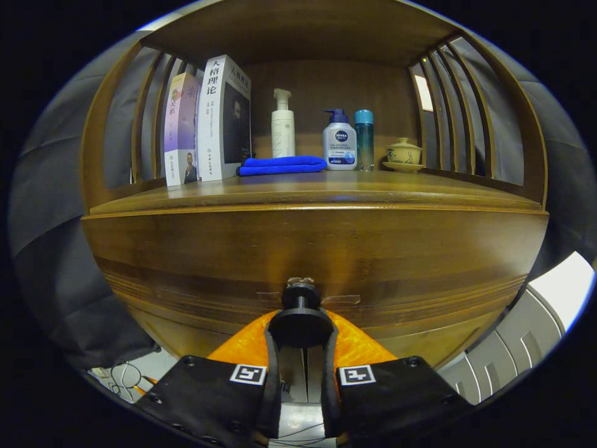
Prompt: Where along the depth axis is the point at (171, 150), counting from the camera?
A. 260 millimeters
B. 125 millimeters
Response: A

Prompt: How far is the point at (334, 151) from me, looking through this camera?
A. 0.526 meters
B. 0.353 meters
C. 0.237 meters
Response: B

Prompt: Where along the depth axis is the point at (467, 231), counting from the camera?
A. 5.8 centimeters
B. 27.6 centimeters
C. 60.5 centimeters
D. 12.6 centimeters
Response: D

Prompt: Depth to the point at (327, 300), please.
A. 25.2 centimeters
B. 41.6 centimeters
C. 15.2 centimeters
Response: C

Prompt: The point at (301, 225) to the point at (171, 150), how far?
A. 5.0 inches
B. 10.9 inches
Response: B

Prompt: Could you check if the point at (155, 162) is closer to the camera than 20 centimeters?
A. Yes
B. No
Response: B

